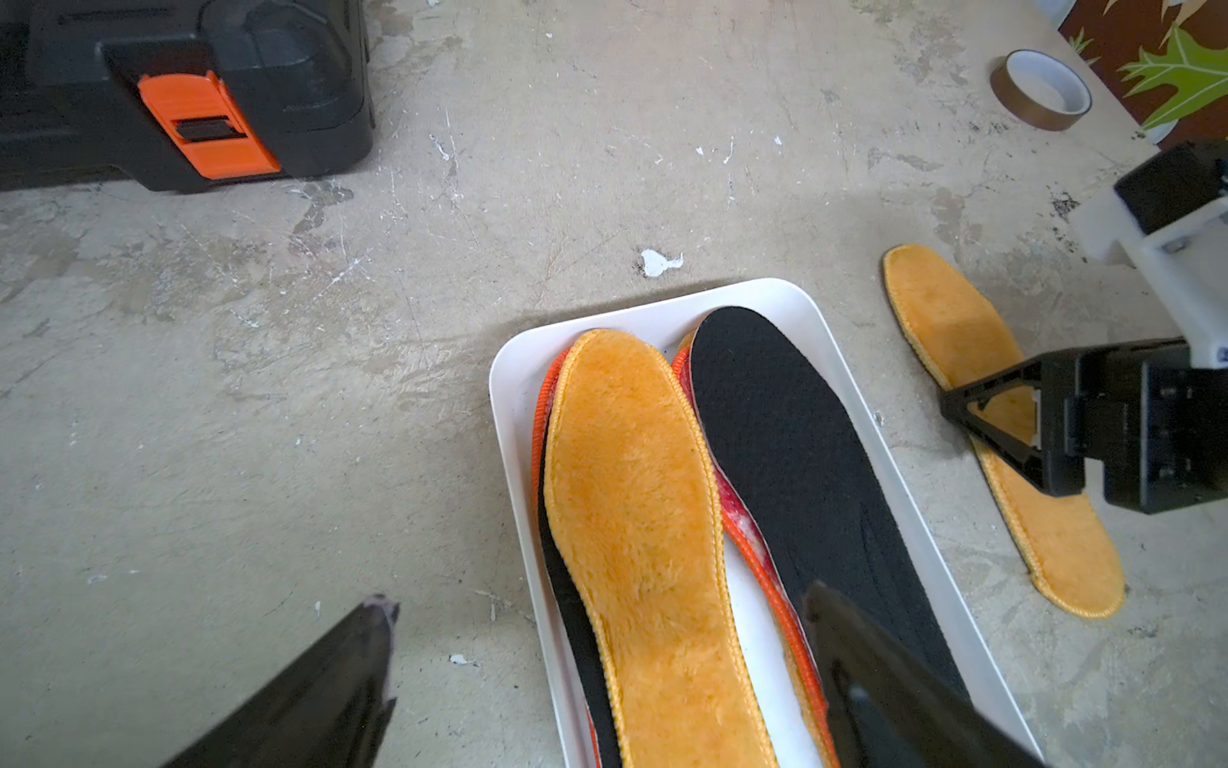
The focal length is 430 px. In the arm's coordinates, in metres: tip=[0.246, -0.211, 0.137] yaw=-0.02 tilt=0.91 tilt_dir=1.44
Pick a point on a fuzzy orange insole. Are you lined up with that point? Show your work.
Fuzzy orange insole: pixel (633, 502)
Going straight down, the gripper lands at: (579, 606)
Offset right in the image ≈ 0.023 m
Offset up in the image ≈ 0.039 m
Image right, in the arm's axes = (cos(yaw), sin(yaw)) = (cos(-0.02), sin(-0.02)) = (1.000, -0.020)
Image up, in the arm's axes = (-sin(yaw), cos(yaw)) = (0.020, 1.000)
Move = offset right × image right + offset up × image up = 0.023 × (1.000, -0.020) + 0.039 × (0.020, 1.000) = (0.024, 0.039) m
Target = tip + move = (0.246, -0.211) + (0.024, 0.039) = (0.270, -0.172) m
Length of the move = √(0.024² + 0.039²) = 0.046 m
Lined up (within 0.02 m)? 0.046 ≥ 0.02, so no
